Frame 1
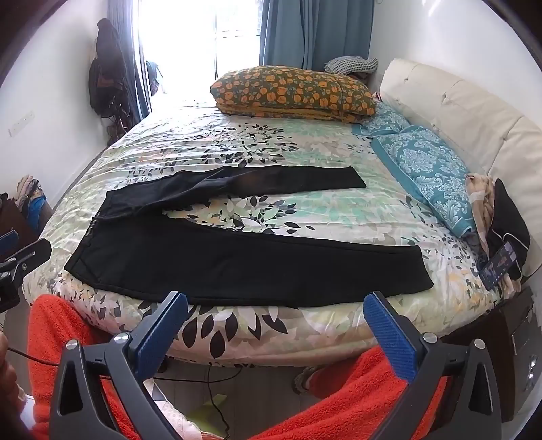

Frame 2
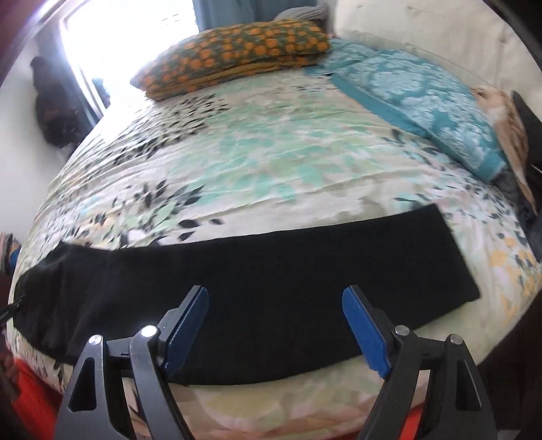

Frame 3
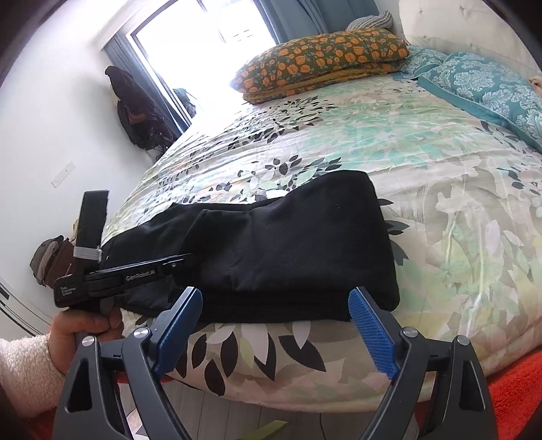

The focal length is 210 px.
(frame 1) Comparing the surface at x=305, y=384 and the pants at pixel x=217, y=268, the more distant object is the surface at x=305, y=384.
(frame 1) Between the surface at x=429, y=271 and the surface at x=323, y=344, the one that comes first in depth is the surface at x=323, y=344.
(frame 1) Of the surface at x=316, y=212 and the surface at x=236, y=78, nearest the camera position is the surface at x=316, y=212.
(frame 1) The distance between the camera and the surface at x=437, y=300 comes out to thirty-six centimetres.
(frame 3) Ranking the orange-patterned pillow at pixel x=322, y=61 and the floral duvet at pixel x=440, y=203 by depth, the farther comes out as the orange-patterned pillow.
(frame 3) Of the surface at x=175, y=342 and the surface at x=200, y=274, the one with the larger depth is the surface at x=200, y=274.
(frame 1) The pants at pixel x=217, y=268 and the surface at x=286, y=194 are thirty-one centimetres apart.
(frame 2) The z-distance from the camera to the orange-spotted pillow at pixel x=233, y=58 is sixty-six centimetres.
